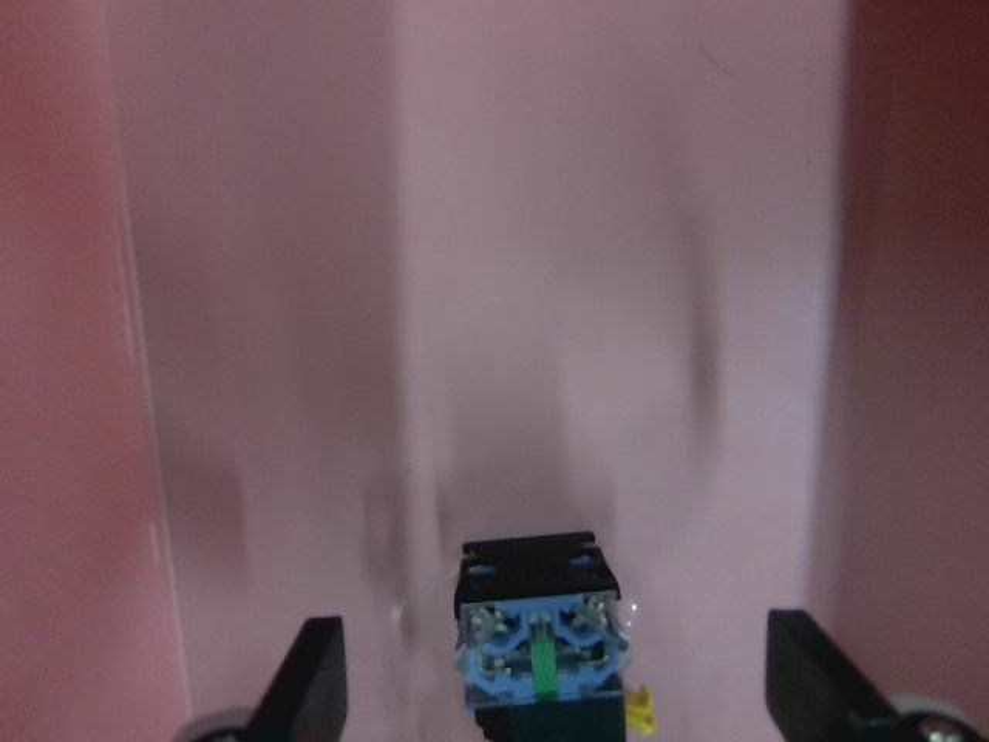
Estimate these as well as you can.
* **viewer distance to the button at (540, 650):** 14.8 cm.
